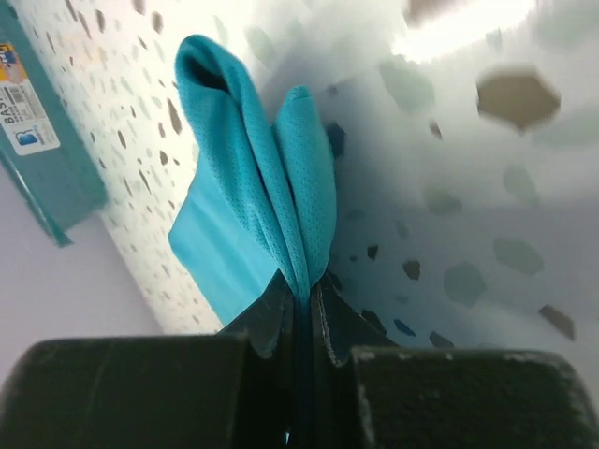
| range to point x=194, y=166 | 267 millimeters |
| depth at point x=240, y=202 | 121 millimeters |
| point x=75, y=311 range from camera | 657 millimeters |
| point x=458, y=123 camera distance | 115 millimeters |
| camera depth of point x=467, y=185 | 122 millimeters |
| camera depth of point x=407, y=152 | 133 millimeters |
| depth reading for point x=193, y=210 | 261 millimeters |
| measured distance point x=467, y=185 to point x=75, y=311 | 730 millimeters |
